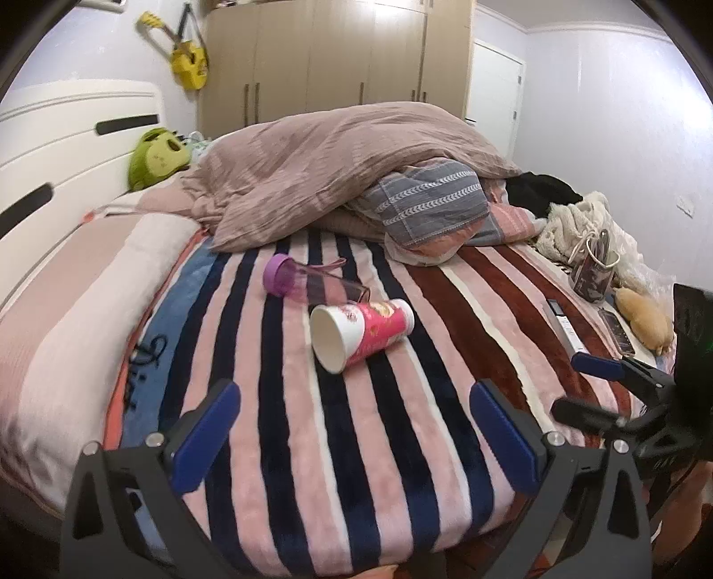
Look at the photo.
**Question:** Check whether the spot at pixel (372, 83) lies at a greater depth than the cup at (362, 333). It may not be in the frame, in which case answer 'NOT_FOUND'.
**Answer:** Yes.

**Question:** What's the camera depth reading for the spot at pixel (183, 205)?
**Answer:** 0.602 meters.

**Question:** Order the spot at pixel (363, 430) and the purple-lidded bottle by distance to the camera: which is closest? It may not be in the frame, in which case answer 'NOT_FOUND'.
**Answer:** The spot at pixel (363, 430).

